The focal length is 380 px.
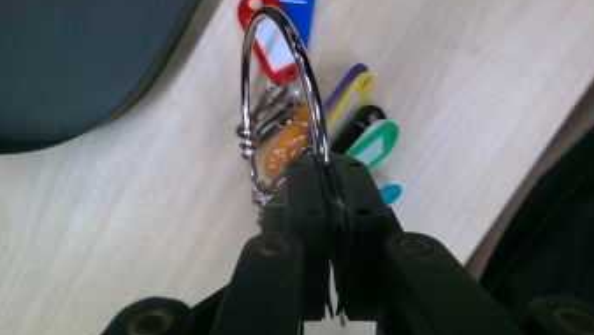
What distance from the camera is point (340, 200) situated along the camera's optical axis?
0.297 ft

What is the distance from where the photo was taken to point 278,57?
0.187m

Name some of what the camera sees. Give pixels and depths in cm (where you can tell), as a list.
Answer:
- key ring [283,100]
- light wooden table [46,248]: 19.5 cm

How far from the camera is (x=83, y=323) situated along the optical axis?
207mm

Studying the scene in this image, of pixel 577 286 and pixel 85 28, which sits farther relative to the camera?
pixel 577 286

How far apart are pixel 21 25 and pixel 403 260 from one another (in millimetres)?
197

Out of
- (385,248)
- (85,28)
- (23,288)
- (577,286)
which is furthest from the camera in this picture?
(577,286)

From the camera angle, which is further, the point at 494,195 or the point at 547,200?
the point at 547,200

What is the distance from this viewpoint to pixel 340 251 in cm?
8.5

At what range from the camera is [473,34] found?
0.203m

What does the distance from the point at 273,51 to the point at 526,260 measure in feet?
0.775

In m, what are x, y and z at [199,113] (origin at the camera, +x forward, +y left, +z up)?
(0.191, 0.049, 0.028)

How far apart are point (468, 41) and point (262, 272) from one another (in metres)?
0.190

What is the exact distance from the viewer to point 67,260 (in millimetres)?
198

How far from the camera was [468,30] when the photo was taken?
0.664 feet

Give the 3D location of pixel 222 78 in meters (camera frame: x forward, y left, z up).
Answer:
(0.189, 0.037, 0.045)

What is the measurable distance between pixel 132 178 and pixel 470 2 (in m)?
0.198

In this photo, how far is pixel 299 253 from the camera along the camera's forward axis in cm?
7.1
